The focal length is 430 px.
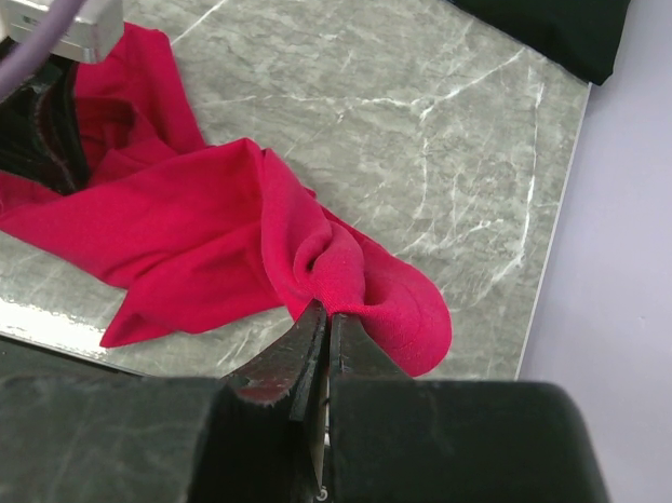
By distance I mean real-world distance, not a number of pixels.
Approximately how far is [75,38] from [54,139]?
0.314ft

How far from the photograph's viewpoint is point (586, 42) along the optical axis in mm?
462

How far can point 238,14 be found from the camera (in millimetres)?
400

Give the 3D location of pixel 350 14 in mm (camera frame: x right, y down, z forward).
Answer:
(15, -241, 426)

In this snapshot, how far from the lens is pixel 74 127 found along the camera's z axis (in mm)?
300

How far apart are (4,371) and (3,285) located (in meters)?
0.068

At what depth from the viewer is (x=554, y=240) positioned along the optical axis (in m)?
0.462

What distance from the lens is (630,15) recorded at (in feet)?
1.622

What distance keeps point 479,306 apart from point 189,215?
29.2cm

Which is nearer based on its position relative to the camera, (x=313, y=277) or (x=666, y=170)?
(x=313, y=277)

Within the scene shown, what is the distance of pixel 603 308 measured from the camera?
39.1cm

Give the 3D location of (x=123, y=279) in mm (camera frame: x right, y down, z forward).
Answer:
(-162, 21, 327)

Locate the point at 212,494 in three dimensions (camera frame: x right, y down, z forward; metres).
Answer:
(-0.010, 0.020, 0.034)

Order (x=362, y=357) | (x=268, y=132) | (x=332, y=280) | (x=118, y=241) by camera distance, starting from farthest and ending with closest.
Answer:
(x=268, y=132)
(x=118, y=241)
(x=332, y=280)
(x=362, y=357)

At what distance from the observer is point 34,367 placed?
1.118ft

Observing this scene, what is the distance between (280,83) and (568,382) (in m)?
0.399

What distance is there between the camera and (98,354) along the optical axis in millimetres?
353

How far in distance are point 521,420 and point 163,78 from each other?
392 mm

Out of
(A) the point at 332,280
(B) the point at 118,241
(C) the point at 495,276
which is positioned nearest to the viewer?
(A) the point at 332,280

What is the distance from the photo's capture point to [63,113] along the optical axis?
28.2 centimetres

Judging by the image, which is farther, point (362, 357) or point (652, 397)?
point (652, 397)

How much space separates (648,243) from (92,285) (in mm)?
485

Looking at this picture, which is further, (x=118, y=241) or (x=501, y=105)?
(x=501, y=105)
